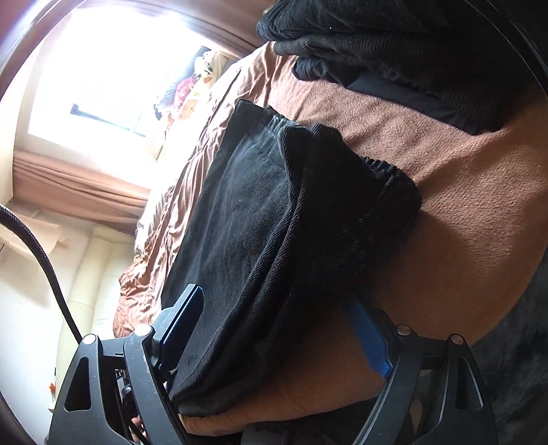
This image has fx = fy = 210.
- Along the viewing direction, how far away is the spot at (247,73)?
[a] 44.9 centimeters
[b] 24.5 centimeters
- [a]
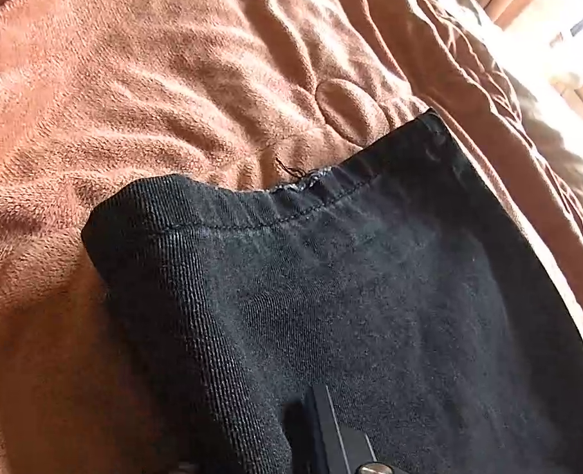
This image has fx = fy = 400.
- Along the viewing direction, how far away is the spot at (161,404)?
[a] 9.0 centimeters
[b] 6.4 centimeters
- [a]
